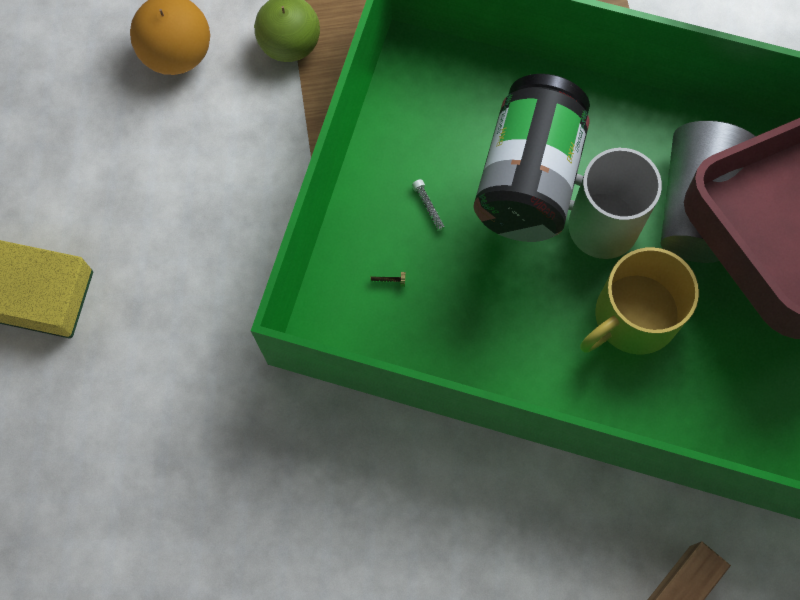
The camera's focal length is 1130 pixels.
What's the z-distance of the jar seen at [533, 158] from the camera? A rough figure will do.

Approximately 966 mm

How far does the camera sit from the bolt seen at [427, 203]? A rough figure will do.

Approximately 1123 mm

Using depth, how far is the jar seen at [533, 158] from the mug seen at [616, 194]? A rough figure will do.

Approximately 188 mm

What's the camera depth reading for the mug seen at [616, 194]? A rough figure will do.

Approximately 1124 mm

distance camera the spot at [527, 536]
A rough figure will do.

Approximately 1039 mm

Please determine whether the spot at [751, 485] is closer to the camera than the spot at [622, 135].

Yes

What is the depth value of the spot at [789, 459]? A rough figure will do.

Approximately 1052 mm

